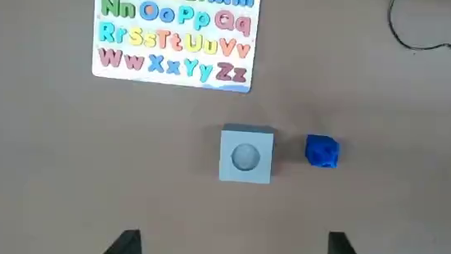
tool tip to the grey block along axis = 0.405 m
